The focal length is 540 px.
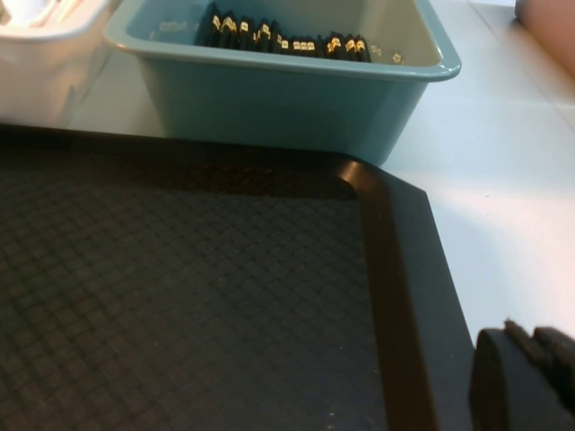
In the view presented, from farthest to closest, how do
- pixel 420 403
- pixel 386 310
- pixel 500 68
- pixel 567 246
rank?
pixel 500 68 > pixel 567 246 > pixel 386 310 > pixel 420 403

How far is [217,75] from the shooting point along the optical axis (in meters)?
0.35

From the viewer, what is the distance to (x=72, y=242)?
334 millimetres

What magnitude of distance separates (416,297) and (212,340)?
0.359 feet

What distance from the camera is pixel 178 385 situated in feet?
0.86

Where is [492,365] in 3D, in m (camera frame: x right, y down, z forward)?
(0.036, 0.026, 0.093)

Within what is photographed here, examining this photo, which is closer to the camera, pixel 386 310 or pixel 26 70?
pixel 386 310

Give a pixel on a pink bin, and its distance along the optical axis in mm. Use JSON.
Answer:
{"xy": [574, 54], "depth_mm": 584}

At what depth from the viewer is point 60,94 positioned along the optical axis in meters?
0.41

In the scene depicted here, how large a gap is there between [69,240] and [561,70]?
21.52 inches

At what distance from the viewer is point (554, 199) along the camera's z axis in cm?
40.8

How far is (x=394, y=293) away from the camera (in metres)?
0.30

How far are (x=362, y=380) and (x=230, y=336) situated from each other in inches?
2.84

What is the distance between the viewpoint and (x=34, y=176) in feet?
1.25

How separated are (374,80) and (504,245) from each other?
142mm

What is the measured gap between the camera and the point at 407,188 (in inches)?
14.33

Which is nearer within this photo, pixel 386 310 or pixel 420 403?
pixel 420 403

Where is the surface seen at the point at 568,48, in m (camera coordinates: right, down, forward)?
(0.313, -0.187, 0.595)
